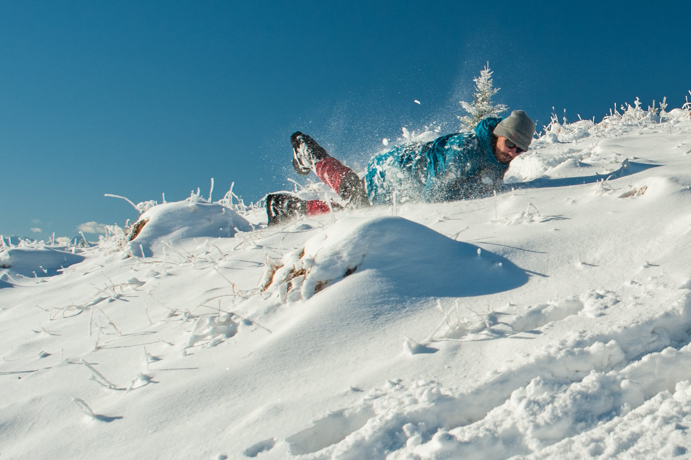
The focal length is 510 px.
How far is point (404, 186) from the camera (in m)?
2.70
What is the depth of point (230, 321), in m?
1.60
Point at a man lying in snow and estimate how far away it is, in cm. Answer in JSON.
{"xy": [411, 168], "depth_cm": 267.8}
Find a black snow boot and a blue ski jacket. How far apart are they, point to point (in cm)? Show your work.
Black snow boot: at (305, 153), depth ≈ 352.1 cm
Blue ski jacket: at (437, 169), depth ≈ 260.0 cm
Offset across the image ≈ 77.6 cm
Depth offset = 352.1 - 260.0 = 92.1 cm
Distance = √(offset across the image² + depth offset²) = √(77.6² + 92.1²) = 120.4 cm
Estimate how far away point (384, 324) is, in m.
1.43
